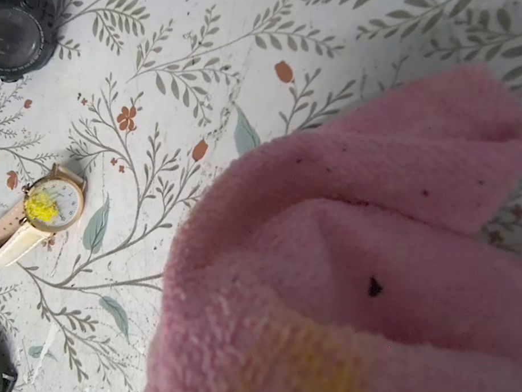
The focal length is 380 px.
[INFO] pixel (x=284, y=105) observed depth (centimetres): 17.3
[INFO] more remote of pixel (x=168, y=116) and pixel (x=405, y=148): pixel (x=168, y=116)
[INFO] estimated 3D distance, pixel (x=65, y=348) to pixel (x=198, y=90) (centimetres): 15.7
